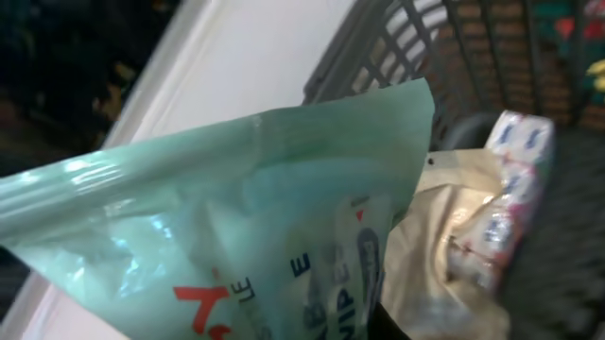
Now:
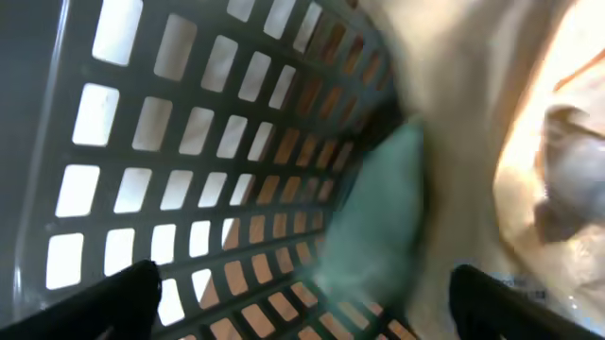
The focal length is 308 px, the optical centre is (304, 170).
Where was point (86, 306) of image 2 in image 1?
on the gripper
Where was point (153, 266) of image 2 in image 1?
on the gripper
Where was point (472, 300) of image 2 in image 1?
on the gripper
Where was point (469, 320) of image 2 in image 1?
on the gripper
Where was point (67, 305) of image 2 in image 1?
on the gripper
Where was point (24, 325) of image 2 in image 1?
on the gripper
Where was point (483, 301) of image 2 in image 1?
on the gripper
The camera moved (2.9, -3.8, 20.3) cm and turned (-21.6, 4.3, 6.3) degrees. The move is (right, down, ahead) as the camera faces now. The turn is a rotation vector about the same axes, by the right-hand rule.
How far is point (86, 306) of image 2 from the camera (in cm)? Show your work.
Match in image 1: it moves with the camera, so can't triangulate
Depth ≈ 6.6 cm
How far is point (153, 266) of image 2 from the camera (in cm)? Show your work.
Match in image 1: it moves with the camera, so can't triangulate
Depth ≈ 9.4 cm
